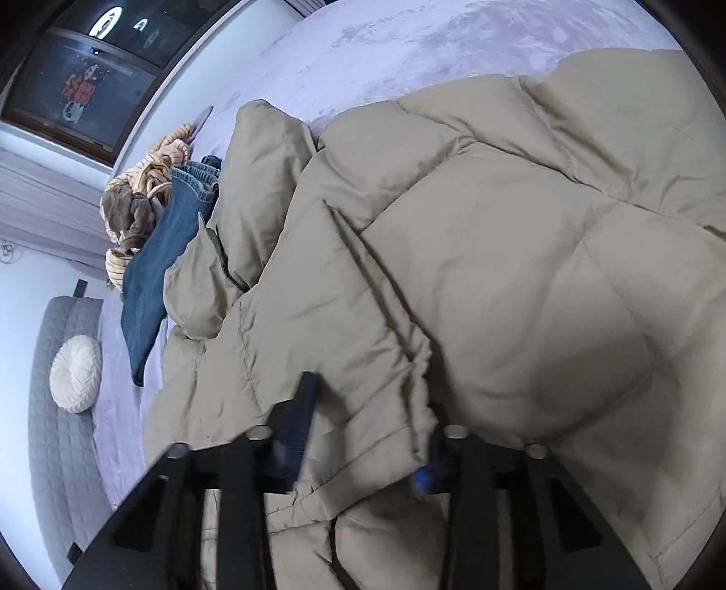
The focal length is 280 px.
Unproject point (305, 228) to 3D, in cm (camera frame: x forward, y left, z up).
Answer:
(14.1, 2.7, 4.3)

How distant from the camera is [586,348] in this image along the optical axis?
7.2 centimetres

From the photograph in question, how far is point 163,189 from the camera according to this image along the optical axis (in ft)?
1.822

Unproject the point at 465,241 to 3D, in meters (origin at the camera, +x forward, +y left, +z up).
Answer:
(0.108, -0.045, 0.029)

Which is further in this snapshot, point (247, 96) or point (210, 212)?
point (247, 96)

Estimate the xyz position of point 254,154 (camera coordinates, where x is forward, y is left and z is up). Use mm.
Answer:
(160, 69, 106)

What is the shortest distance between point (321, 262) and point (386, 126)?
9.5 centimetres

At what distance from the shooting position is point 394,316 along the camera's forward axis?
111 mm

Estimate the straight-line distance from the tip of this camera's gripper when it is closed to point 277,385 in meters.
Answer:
0.040

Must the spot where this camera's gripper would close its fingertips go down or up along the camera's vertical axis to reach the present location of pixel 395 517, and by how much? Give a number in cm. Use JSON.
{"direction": "down", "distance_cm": 4.9}

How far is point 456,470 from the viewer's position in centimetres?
6.6

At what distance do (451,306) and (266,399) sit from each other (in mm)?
100

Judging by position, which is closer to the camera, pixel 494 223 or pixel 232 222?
pixel 494 223

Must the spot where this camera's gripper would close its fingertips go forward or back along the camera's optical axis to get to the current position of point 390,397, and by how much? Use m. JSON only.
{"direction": "back", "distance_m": 0.037}

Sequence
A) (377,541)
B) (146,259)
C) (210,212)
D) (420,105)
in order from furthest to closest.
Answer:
(146,259) > (210,212) > (420,105) > (377,541)

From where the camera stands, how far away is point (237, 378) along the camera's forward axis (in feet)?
0.529

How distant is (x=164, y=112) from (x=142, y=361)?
1.511 meters

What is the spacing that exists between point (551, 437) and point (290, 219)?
0.172 metres

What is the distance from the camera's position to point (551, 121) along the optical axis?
91 mm

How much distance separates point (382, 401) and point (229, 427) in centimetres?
11.9

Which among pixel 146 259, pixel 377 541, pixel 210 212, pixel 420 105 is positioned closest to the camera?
pixel 377 541

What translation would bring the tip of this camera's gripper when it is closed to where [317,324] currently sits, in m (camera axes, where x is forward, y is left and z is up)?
(-0.006, 0.018, 0.031)

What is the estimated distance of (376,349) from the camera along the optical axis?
10.2 centimetres

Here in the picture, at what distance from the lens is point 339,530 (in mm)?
101

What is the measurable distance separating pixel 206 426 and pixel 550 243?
23.9cm

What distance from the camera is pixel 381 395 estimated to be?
0.095 m

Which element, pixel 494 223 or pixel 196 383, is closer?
pixel 494 223
